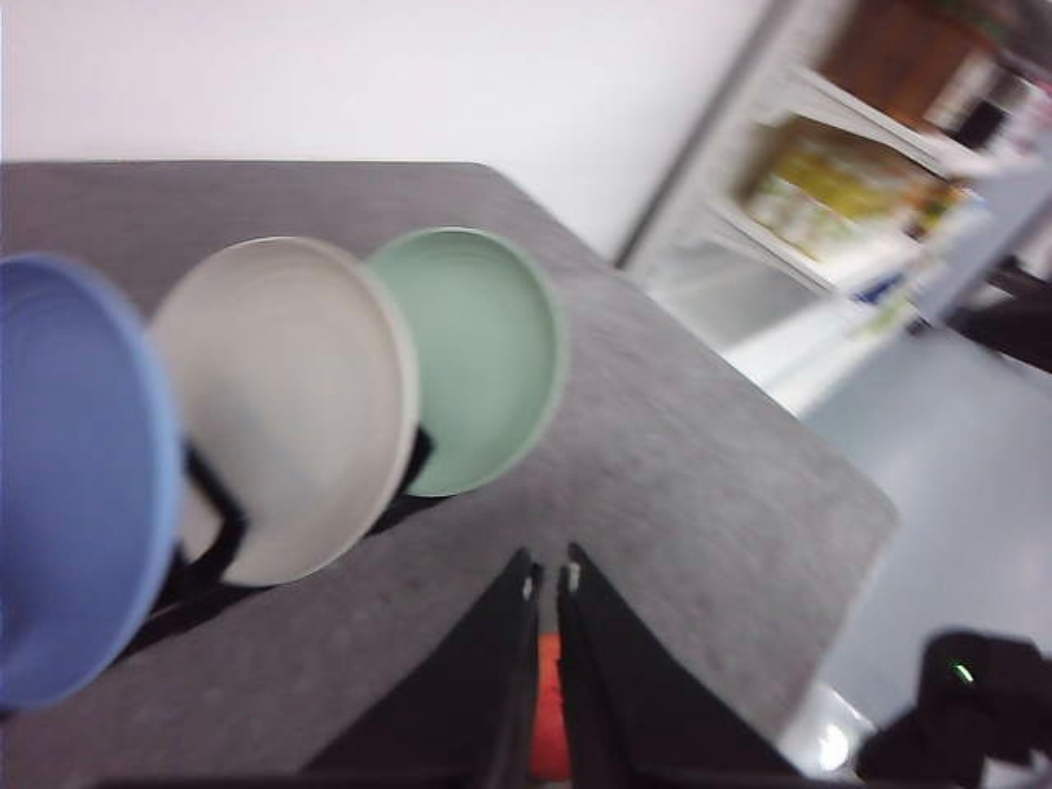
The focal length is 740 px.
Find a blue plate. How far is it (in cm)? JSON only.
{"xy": [89, 434], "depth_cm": 35.9}
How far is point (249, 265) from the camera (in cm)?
46.6
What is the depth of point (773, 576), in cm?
70.9
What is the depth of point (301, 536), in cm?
44.5
